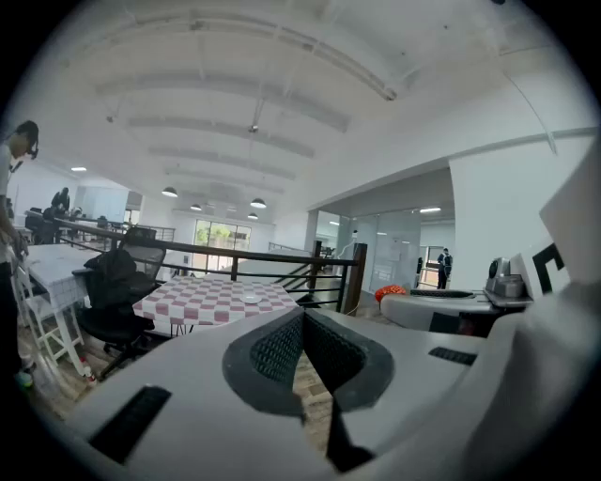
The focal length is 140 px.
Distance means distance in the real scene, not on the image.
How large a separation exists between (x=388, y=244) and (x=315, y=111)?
11.629ft

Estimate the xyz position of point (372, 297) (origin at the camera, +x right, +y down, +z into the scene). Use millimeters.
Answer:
(1780, 1498, 3303)

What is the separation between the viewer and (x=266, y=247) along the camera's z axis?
6851 mm

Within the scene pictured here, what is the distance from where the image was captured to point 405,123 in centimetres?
134.8

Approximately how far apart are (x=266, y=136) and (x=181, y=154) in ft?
9.680

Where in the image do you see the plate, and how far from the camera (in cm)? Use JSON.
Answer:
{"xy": [249, 299], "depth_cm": 91.3}

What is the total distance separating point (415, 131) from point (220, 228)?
727.2cm

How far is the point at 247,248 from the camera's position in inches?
259.73

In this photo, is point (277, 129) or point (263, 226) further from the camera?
point (263, 226)

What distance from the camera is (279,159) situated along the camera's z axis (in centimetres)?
400.8

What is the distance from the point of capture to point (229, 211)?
620.9 cm

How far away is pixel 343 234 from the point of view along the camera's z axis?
194.43 inches

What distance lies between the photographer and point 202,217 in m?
5.794

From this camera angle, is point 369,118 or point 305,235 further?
point 305,235

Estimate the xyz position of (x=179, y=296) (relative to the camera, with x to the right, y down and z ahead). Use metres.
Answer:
(-0.787, 0.364, 0.700)

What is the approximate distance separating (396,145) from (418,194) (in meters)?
1.285

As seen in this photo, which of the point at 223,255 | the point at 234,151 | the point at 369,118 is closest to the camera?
the point at 223,255

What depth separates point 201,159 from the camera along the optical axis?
3639 mm
